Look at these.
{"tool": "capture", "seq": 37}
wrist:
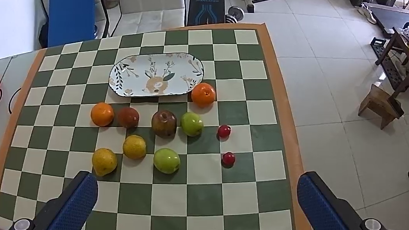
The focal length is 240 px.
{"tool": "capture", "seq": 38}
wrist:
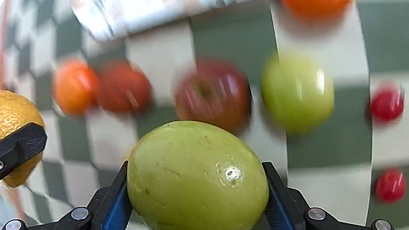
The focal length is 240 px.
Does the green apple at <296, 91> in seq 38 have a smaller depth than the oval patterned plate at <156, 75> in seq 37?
yep

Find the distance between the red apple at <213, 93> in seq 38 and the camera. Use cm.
around 17.0cm

